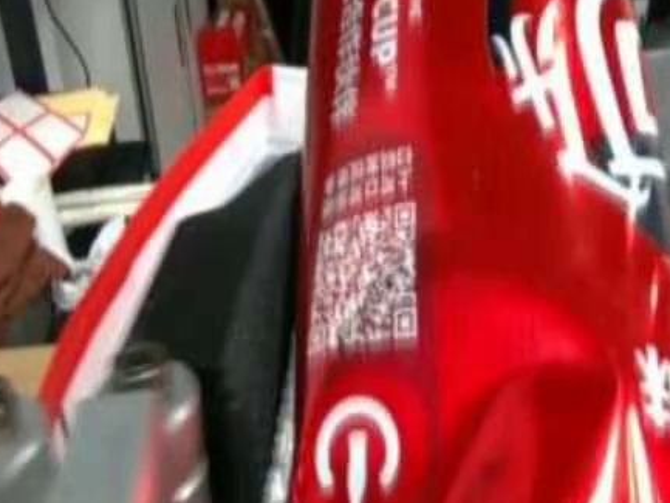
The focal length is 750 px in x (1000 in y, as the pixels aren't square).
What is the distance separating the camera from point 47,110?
4.050 feet

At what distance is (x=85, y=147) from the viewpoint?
1169 mm

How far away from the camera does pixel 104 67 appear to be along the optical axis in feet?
5.543

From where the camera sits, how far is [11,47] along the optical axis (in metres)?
1.264

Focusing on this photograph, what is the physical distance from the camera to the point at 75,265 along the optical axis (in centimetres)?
105.4

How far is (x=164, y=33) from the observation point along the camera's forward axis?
195.2cm

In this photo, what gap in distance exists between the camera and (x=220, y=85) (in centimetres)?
251.3

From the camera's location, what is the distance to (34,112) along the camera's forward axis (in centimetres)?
122.8

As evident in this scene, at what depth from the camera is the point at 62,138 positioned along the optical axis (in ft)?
3.864
